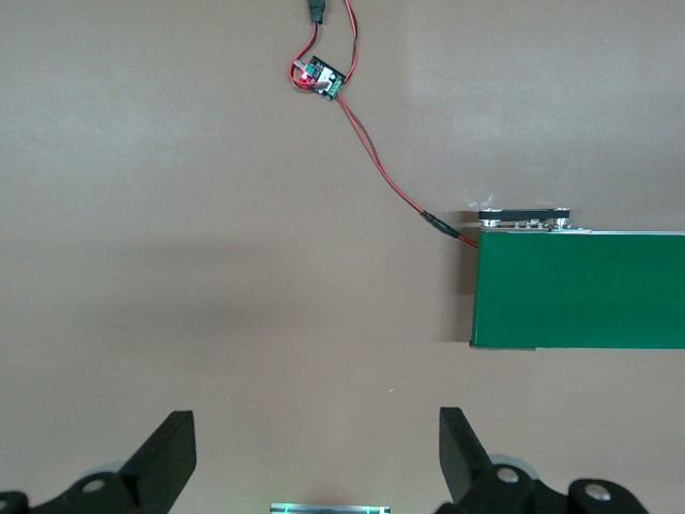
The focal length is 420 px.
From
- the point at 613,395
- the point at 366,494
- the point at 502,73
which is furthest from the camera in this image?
the point at 366,494

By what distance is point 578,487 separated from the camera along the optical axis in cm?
9.9

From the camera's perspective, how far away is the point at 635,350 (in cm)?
60.0

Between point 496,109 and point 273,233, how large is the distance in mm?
338

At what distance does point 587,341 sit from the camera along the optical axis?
52.2cm

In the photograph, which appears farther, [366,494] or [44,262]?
[366,494]

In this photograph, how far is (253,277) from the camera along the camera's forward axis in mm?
592

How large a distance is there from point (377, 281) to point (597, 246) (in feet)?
0.917

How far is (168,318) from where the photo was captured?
60.8 centimetres

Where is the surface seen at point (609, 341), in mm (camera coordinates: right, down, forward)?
(334, 101, 521)

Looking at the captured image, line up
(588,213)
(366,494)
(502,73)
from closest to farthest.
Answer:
1. (502,73)
2. (588,213)
3. (366,494)

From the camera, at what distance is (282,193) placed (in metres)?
0.565

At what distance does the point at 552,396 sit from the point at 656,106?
16.61 inches

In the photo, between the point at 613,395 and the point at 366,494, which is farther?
the point at 366,494

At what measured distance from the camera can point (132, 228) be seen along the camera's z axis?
58.1 centimetres

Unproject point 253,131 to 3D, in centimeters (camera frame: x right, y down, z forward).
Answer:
(-12.3, -17.3, 54.8)

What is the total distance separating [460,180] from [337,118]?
0.601 ft

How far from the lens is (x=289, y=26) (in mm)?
519

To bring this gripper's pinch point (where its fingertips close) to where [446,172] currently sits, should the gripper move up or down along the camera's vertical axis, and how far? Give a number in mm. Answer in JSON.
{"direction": "up", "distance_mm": 181}

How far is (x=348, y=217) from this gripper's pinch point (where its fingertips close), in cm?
42.4

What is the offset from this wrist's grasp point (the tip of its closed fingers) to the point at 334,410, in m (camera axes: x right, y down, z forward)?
(-0.007, 0.166, 0.470)

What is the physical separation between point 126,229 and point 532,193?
56.3cm

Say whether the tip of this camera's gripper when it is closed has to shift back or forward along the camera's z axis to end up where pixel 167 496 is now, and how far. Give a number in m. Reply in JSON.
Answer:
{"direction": "back", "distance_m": 0.036}

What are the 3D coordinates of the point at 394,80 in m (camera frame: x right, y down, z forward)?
(0.062, -0.232, 0.531)

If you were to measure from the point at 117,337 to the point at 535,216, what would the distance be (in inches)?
24.11

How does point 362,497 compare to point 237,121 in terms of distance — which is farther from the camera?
point 362,497

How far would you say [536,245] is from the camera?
1.644 ft
